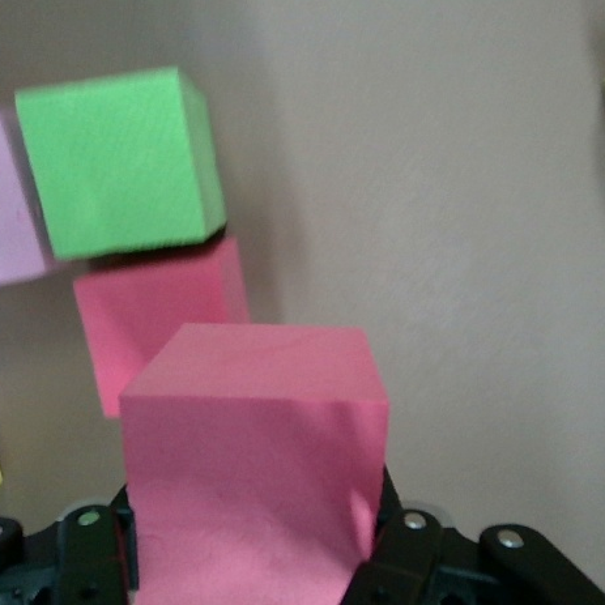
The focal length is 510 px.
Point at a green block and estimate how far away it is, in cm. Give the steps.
Position in the image: (120, 153)
Opposite edges: (108, 78), (134, 250)
Apparent span = sqrt((134 - 108)^2 + (250 - 78)^2) = 174 px
Physical span: about 6.2 cm
Depth = focal length * physical span / apparent span = 510 * 6.2 / 174 = 18.2 cm
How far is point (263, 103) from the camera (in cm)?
23.6
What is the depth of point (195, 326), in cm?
16.5
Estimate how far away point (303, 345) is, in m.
0.15
